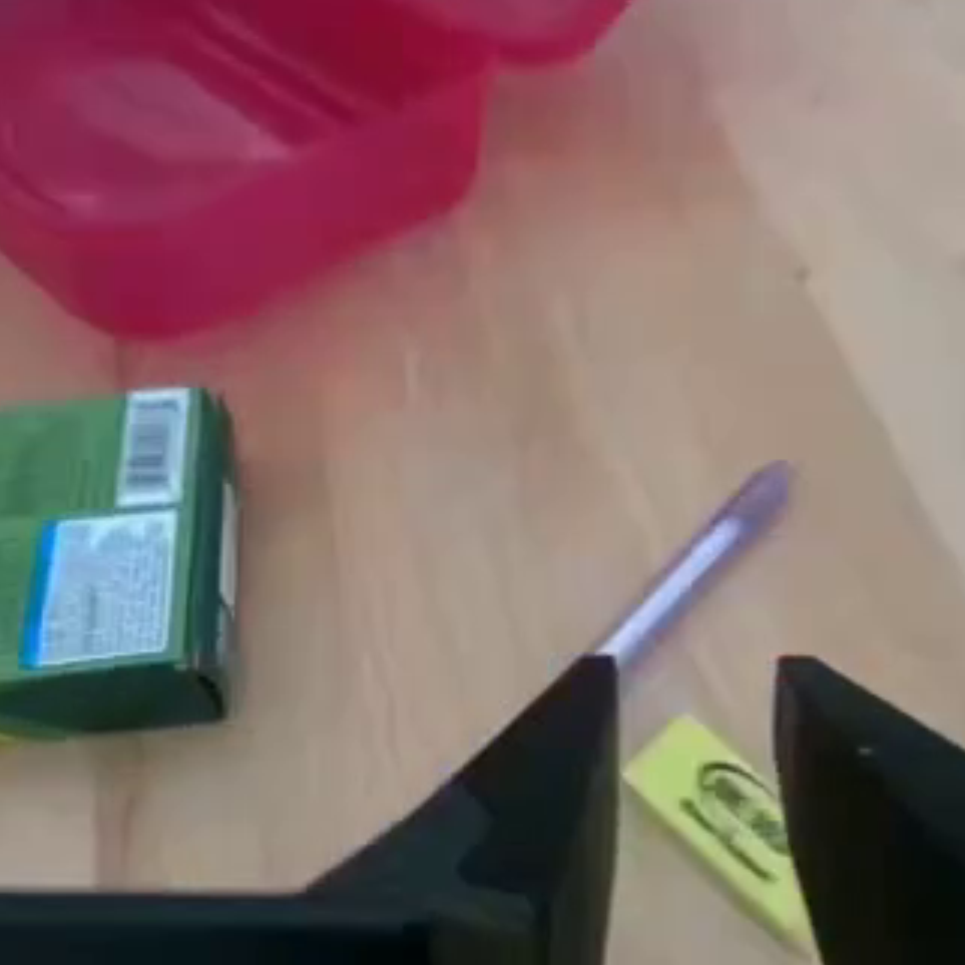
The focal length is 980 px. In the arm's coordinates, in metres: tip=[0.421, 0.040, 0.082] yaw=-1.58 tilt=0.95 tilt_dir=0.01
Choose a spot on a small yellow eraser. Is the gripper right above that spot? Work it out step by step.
Small yellow eraser: at (707, 813)
Spot straight below the gripper: (663, 892)
Offset right in the picture ≈ 0.009 m
Offset up in the picture ≈ 0.014 m
Picture right, in the arm's axes = (cos(yaw), sin(yaw)) = (cos(-1.58), sin(-1.58)) = (-0.009, -1.000)
Picture up, in the arm's axes = (-sin(yaw), cos(yaw)) = (1.000, -0.009)
Move = offset right * picture right + offset up * picture up = 0.009 * (-0.009, -1.000) + 0.014 * (1.000, -0.009) = (0.014, -0.009) m
Goal = tip + move = (0.421, 0.040) + (0.014, -0.009) = (0.435, 0.031) m
Distance to move = sqrt(0.014^2 + (-0.009)^2) = 0.017 m
Lined up (within 0.02 m)? 0.017 < 0.02, so yes
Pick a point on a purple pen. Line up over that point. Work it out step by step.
Purple pen: at (683, 590)
Spot straight below the gripper: (663, 892)
Offset right in the picture ≈ 0.006 m
Offset up in the picture ≈ 0.066 m
Picture right, in the arm's axes = (cos(yaw), sin(yaw)) = (cos(-1.58), sin(-1.58)) = (-0.009, -1.000)
Picture up, in the arm's axes = (-sin(yaw), cos(yaw)) = (1.000, -0.009)
Move = offset right * picture right + offset up * picture up = 0.006 * (-0.009, -1.000) + 0.066 * (1.000, -0.009) = (0.066, -0.007) m
Goal = tip + move = (0.421, 0.040) + (0.066, -0.007) = (0.487, 0.033) m
Distance to move = sqrt(0.066^2 + (-0.007)^2) = 0.066 m
Lined up already (within 0.02 m)? 0.066 >= 0.02, so no
